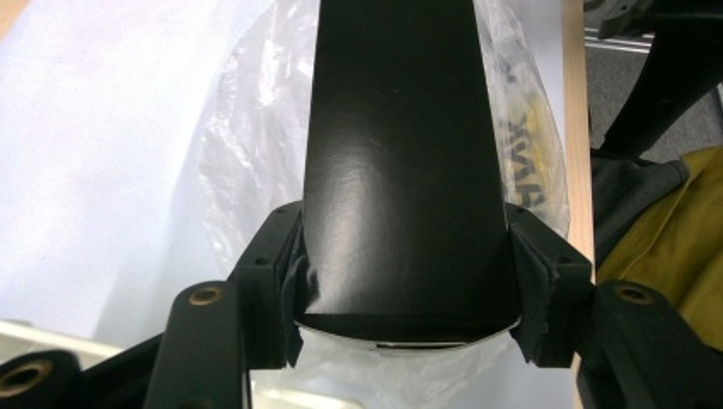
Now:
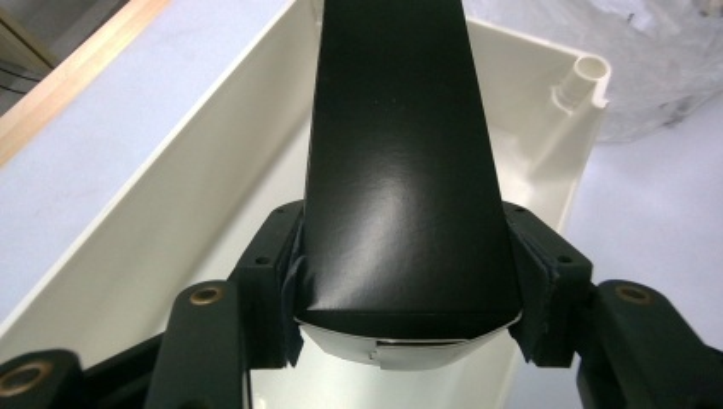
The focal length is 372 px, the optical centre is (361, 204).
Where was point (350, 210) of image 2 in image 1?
moved
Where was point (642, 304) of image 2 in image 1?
on the gripper
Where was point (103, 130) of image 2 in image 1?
out of view
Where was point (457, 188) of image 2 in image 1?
on the gripper
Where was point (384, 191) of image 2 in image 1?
moved
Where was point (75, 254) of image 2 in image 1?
out of view
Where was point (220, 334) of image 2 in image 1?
on the gripper
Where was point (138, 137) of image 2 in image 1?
out of view
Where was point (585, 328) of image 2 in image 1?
on the gripper
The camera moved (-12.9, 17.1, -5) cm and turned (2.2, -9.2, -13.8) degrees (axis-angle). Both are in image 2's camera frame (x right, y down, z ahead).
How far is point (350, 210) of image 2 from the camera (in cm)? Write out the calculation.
In image 1: it moved, so can't triangulate
Depth ≈ 8.9 cm
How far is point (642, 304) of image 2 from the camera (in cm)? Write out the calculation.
In image 1: it moves with the camera, so can't triangulate
Depth ≈ 6.2 cm
